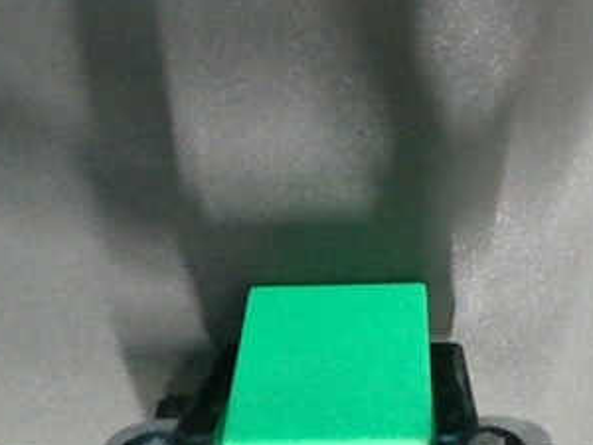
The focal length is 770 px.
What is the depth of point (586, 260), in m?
0.150
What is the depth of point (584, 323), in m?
0.160
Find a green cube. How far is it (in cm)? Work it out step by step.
Pixel: (331, 412)
Edges: (221, 418), (433, 414)
Span in the image = √((433 - 221)² + (418 - 414)²) = 212 px
Actual span ≈ 3.5 cm
Distance from the camera = focal length · actual span / span in the image = 770 · 3.5 / 212 = 12.7 cm
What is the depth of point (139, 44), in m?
0.121
